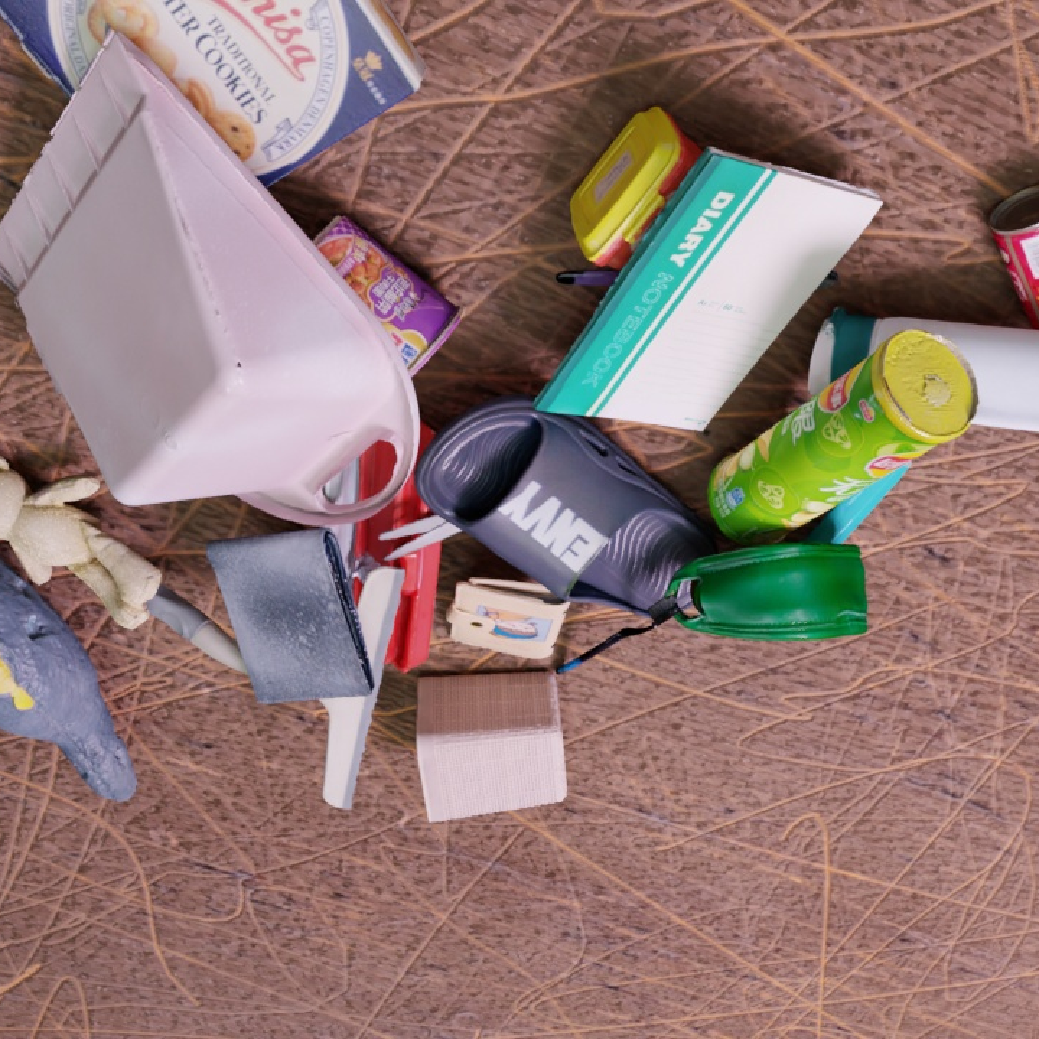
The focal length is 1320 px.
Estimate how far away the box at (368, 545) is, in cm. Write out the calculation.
Edges: (387, 443), (399, 670)
Real span across the line of sight ≈ 16.1 cm
Span in pixels = √((399 - 387)² + (670 - 443)²) = 227 px
Depth = focal length · real span / span in pixels = 1320 · 16.1 / 227 = 93.6 cm
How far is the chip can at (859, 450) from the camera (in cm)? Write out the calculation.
Edges: (715, 524), (969, 363)
Real span across the line of sight ≈ 19.6 cm
Span in pixels = √((969 - 715)² + (524 - 363)²) = 301 px
Depth = focal length · real span / span in pixels = 1320 · 19.6 / 301 = 86.0 cm
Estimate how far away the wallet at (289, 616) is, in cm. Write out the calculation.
Edges: (268, 535), (314, 700)
Real span across the line of sight ≈ 11.5 cm
Span in pixels = √((314 - 268)² + (700 - 535)²) = 171 px
Depth = focal length · real span / span in pixels = 1320 · 11.5 / 171 = 88.8 cm
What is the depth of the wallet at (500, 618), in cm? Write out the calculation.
Edges: (452, 602), (561, 628)
Real span across the line of sight ≈ 8.4 cm
Span in pixels = √((561 - 452)² + (628 - 602)²) = 112 px
Depth = focal length · real span / span in pixels = 1320 · 8.4 / 112 = 99.0 cm
